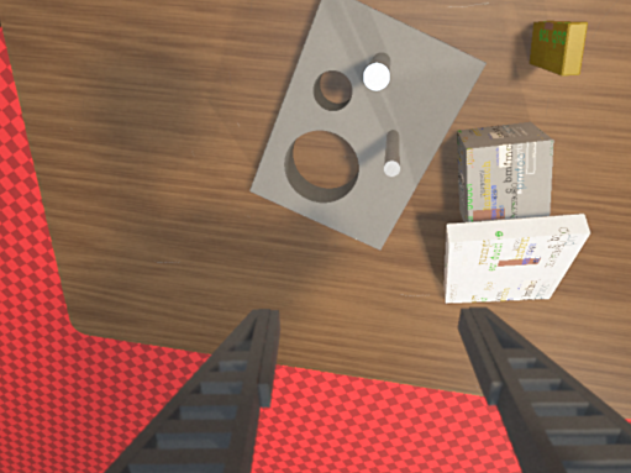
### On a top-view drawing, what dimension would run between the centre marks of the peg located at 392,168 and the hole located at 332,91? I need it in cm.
4.8

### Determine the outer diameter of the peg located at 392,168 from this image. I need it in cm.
0.8

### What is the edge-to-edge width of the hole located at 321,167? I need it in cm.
5.2

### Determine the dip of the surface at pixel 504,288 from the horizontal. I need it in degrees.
35

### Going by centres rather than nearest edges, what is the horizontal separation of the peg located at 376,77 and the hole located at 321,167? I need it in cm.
7.8

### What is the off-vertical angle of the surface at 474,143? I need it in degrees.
2

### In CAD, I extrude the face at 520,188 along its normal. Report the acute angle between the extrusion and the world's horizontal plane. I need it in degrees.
90

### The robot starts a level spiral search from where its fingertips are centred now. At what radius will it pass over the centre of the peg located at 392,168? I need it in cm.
0.6

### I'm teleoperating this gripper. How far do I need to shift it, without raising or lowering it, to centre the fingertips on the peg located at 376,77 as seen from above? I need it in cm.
4.1

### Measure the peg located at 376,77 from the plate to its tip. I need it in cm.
7.0

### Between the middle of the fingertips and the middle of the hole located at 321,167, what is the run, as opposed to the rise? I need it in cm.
5.1

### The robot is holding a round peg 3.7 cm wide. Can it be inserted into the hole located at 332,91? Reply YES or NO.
NO

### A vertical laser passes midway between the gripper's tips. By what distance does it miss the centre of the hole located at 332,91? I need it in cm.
4.2

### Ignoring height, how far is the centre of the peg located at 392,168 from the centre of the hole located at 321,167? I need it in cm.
5.3

